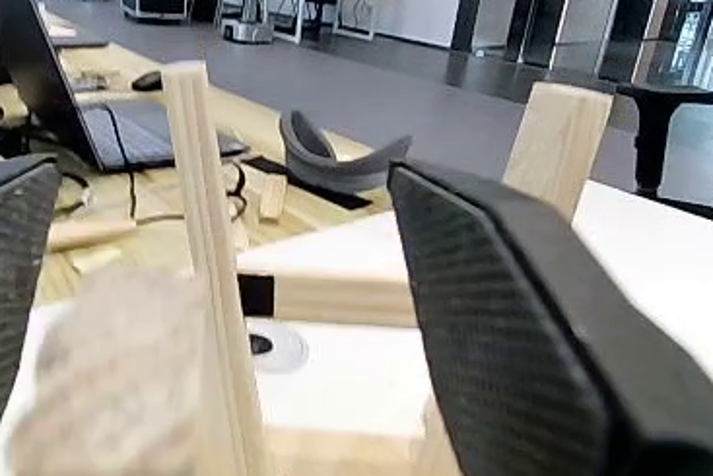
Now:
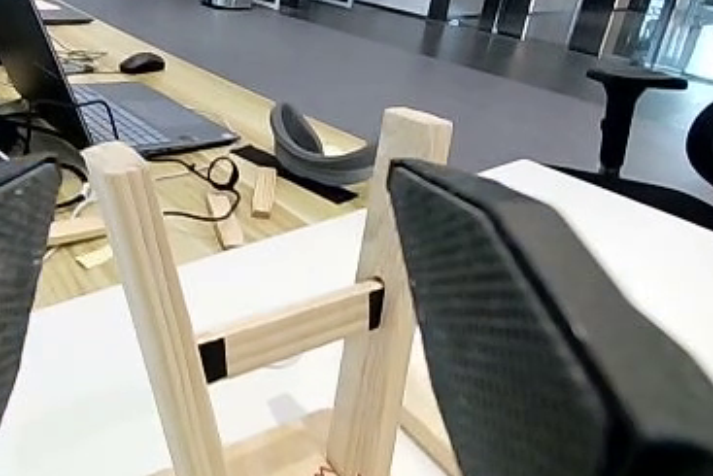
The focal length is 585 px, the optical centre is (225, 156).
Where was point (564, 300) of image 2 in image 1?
on the gripper
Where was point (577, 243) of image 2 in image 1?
on the gripper
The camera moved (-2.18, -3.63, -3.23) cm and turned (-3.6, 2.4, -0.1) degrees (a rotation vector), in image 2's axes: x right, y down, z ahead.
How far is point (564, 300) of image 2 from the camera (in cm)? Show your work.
Same point in image 1: it moves with the camera, so can't triangulate
Depth by eye ≈ 5.9 cm
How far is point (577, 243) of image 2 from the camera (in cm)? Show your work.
Same point in image 1: it moves with the camera, so can't triangulate
Depth by eye ≈ 6.7 cm
